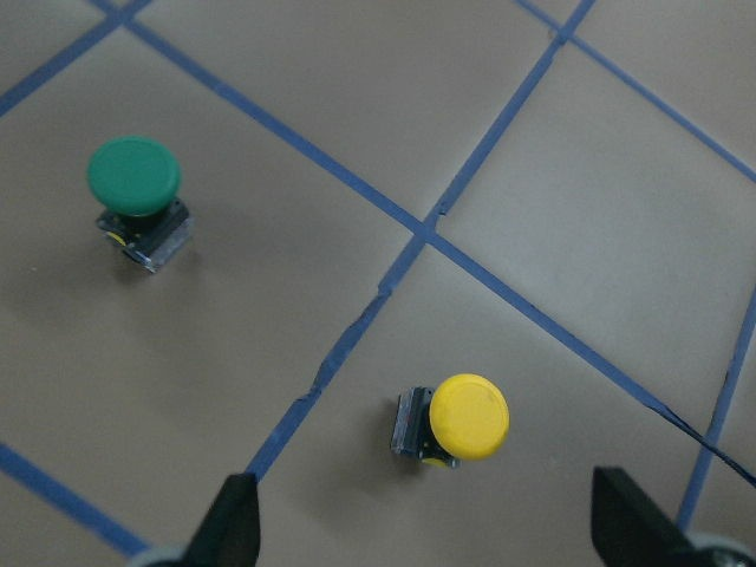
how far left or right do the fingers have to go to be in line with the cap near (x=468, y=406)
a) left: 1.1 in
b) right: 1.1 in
b)

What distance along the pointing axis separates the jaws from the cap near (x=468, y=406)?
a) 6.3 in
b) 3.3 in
b)

